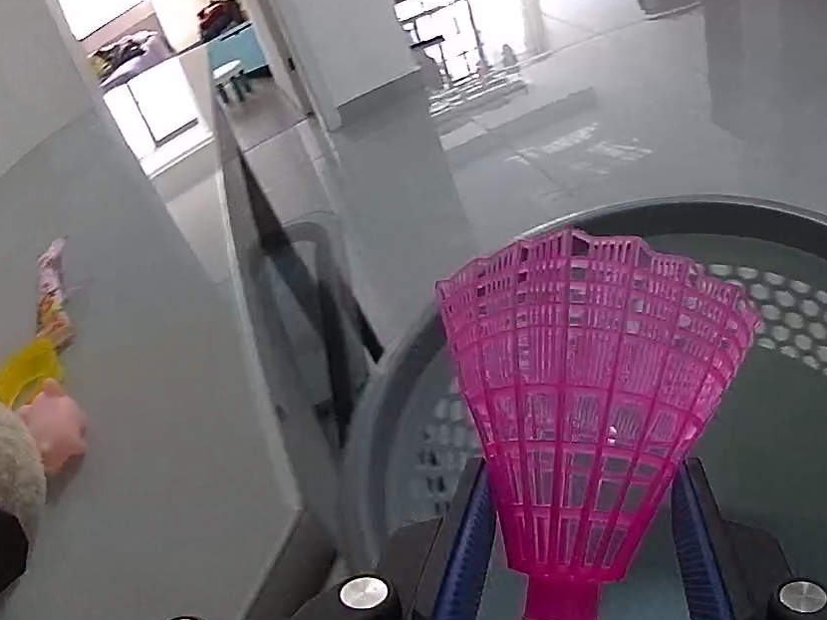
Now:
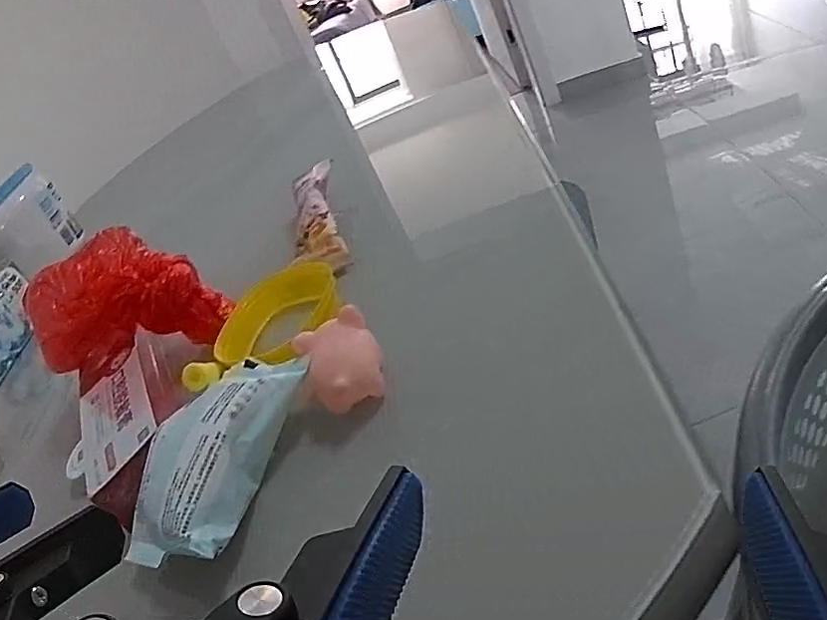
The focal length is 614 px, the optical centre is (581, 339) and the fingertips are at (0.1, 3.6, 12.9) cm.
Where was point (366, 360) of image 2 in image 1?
[66, 426]
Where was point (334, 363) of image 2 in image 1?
[42, 432]
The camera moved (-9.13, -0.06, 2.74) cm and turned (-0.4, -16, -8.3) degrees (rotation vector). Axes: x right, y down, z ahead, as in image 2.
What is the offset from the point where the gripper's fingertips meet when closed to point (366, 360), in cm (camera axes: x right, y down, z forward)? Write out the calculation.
Match in image 1: (66, 426)
Lens distortion: too large to triangulate
Estimated depth ≈ 24.3 cm
Right of the camera ≈ -8.9 cm
Down from the camera ≈ 0.9 cm
From the fingertips = (right, down, depth) - fingertips = (-8.9, 0.9, 24.3) - (0.1, 3.6, 12.9) = (-9.0, -2.7, 11.4) cm
Between the fingers? no
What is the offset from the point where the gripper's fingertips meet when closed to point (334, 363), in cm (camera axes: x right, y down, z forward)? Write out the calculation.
Match in image 1: (42, 432)
Lens distortion: too large to triangulate
Estimated depth ≈ 23.8 cm
Right of the camera ≈ -10.2 cm
Down from the camera ≈ 1.0 cm
From the fingertips = (right, down, depth) - fingertips = (-10.2, 1.0, 23.8) - (0.1, 3.6, 12.9) = (-10.3, -2.6, 10.9) cm
Between the fingers? no
